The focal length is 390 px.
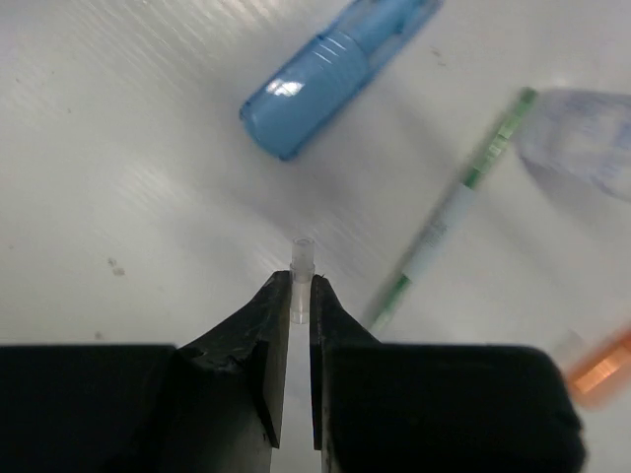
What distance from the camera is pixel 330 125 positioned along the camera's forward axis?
154mm

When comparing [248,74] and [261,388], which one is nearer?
[261,388]

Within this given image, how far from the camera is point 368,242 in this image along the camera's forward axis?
17.8 centimetres

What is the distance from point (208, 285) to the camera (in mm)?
179

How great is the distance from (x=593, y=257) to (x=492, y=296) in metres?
0.054

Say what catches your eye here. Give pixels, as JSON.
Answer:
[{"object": "small clear tube", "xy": [301, 268]}]

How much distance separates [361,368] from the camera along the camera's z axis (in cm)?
3.3

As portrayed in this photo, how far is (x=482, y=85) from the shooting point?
0.154 m

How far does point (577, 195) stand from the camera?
0.590ft

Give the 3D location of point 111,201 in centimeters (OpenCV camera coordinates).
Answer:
(-8.3, -1.6, 15.7)

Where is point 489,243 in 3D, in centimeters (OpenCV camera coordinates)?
(8.4, 0.2, 18.6)

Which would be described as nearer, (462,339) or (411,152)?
(411,152)

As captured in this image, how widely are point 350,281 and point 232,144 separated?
0.272ft

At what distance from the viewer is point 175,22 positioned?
5.25 inches

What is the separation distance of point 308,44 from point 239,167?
2.09 inches

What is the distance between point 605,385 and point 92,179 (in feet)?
0.941

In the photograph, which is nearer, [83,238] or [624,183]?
[624,183]

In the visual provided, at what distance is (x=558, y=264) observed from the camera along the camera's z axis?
195 millimetres
